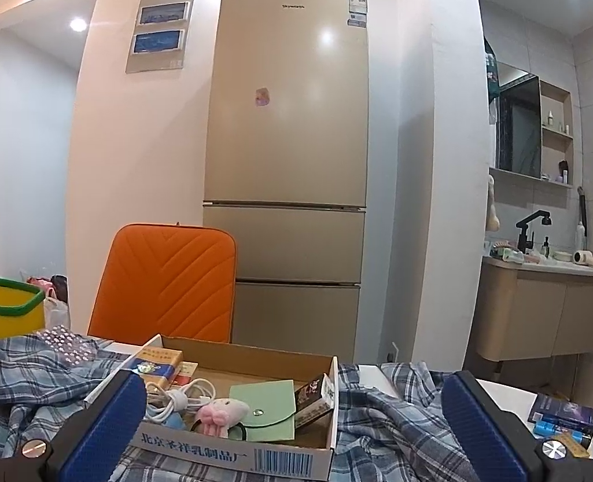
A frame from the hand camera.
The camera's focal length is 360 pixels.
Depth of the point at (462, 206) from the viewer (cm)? That's 118.7 cm.
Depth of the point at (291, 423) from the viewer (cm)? That's 29.4 cm.
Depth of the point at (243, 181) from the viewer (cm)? That's 109.7 cm.
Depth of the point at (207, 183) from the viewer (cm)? That's 109.7 cm.
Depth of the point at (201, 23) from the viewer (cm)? That's 151.7 cm.
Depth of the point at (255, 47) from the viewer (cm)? That's 105.7 cm.
